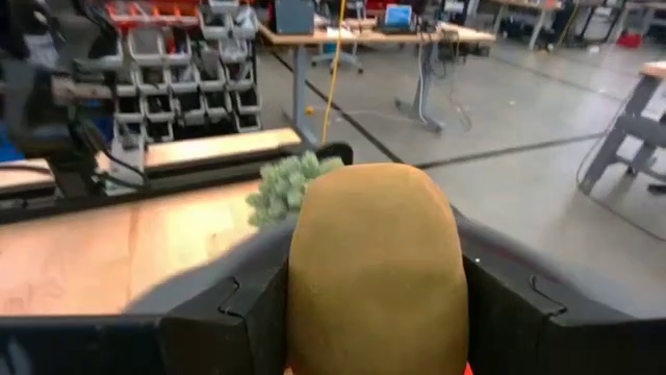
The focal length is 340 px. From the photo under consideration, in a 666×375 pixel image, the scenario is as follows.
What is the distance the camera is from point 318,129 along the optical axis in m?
2.83

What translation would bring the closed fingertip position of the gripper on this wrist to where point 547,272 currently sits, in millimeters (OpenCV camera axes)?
(97, 23, 58)

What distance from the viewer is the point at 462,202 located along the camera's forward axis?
2088mm

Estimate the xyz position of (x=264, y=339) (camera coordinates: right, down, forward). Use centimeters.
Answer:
(-1.5, 3.2, 7.2)

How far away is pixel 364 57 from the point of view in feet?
16.16

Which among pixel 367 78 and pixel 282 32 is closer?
pixel 282 32

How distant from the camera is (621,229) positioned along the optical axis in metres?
1.97

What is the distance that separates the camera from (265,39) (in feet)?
6.75

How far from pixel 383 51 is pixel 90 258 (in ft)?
17.80

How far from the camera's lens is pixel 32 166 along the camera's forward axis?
57.0 centimetres

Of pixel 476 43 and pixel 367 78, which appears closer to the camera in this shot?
pixel 476 43

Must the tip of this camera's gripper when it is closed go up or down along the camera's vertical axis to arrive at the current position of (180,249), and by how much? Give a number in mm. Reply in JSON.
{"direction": "down", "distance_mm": 62}

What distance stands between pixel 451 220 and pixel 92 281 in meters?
0.46

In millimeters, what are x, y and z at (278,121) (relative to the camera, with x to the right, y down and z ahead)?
(-476, -583, 2850)

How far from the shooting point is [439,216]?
8.7 cm

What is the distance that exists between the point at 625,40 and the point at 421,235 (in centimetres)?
731.7

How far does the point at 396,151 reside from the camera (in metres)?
2.59

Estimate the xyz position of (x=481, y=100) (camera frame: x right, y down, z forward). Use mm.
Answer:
(1637, -995, 3712)

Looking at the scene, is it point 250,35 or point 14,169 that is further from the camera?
point 250,35

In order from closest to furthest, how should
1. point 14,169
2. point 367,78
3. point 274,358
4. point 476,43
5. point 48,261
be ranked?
point 274,358 < point 48,261 < point 14,169 < point 476,43 < point 367,78

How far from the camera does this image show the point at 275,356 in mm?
80

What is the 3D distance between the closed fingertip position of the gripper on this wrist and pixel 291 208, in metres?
0.25

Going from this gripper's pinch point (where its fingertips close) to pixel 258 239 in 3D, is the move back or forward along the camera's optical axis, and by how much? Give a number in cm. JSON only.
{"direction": "forward", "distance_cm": 6.0}

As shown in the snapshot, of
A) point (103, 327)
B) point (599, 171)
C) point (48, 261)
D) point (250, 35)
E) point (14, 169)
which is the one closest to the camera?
point (103, 327)

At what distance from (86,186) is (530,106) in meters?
4.17

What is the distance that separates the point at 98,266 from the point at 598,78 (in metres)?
6.31

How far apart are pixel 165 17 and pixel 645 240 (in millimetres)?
2982
